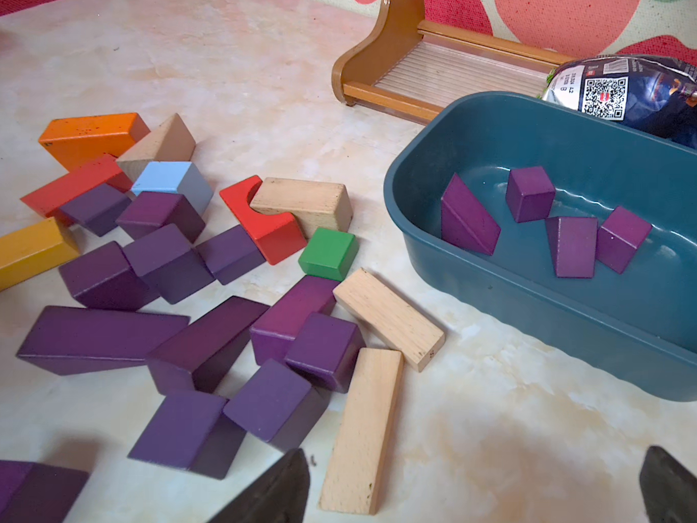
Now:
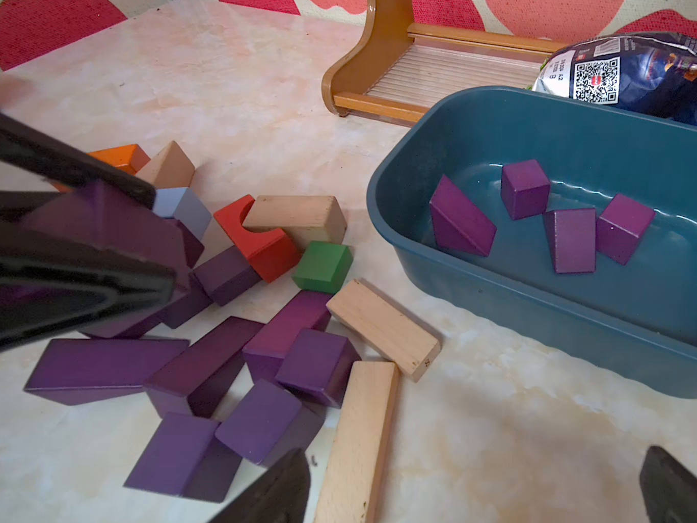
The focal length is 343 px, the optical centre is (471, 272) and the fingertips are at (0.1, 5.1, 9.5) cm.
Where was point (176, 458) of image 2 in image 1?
[183, 432]
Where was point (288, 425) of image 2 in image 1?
[297, 405]
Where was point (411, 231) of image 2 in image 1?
[423, 224]
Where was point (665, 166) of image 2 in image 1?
[663, 184]
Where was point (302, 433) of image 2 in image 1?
[310, 414]
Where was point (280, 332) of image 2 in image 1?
[287, 314]
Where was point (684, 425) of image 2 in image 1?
[670, 426]
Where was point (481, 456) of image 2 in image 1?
[481, 446]
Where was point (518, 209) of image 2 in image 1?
[523, 213]
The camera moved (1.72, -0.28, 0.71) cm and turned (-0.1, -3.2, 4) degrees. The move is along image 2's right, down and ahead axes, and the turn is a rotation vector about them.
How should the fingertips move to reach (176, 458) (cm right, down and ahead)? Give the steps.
In image 1: (183, 432)
Lens distortion: small
Corrected for the turn = (183, 432) rotated by (0.1, 3.2, -4) degrees = (226, 443)
Shift in x = 226 - 176 = 50 px
Pixels from centre = 226 - 471 = -245 px
Depth = (focal length × move right - pixels from centre × move ahead) / shift = (343 × 1.72 - (-245) × 0.71) / 50 = (589.96 - (-173.95)) / 50 = 763.91 / 50 = 15.3 cm
Right of the camera ≈ -13.2 cm
Down from the camera ≈ 7.8 cm
From the fingertips = (right, down, depth) - fingertips = (-13.2, 7.8, 15.3) - (0.1, 5.1, 9.5) = (-13.3, 2.7, 5.8) cm
Between the fingers? no
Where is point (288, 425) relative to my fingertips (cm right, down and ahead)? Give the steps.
In image 1: (297, 405)
Lens distortion: small
Corrected for the turn = (297, 405) rotated by (0.1, 3.2, -4) degrees = (330, 412)
Shift in x = 330 - 288 = 42 px
Pixels from centre = 330 - 471 = -141 px
Depth = (focal length × move right - pixels from centre × move ahead) / shift = (343 × 1.72 - (-141) × 0.71) / 42 = (589.96 - (-100.11)) / 42 = 690.07 / 42 = 16.4 cm
Right of the camera ≈ -8.8 cm
Down from the camera ≈ 6.8 cm
From the fingertips = (right, down, depth) - fingertips = (-8.8, 6.8, 16.4) - (0.1, 5.1, 9.5) = (-8.9, 1.7, 6.9) cm
Between the fingers? no
